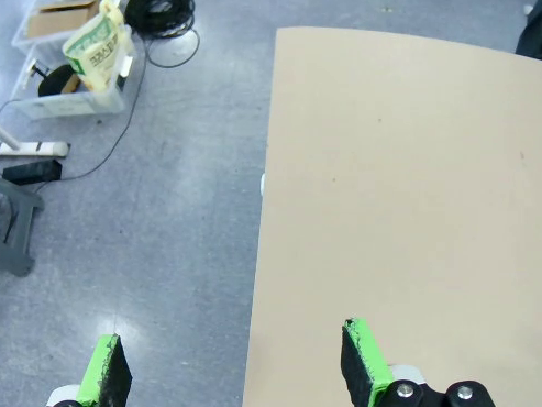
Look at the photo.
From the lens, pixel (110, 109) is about 1.761 m away.
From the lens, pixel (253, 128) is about 1.658 m away.
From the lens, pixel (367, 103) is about 0.478 m away.
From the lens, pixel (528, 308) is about 0.374 m away.
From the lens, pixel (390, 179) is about 0.440 m away.
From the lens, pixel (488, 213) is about 0.417 m away.
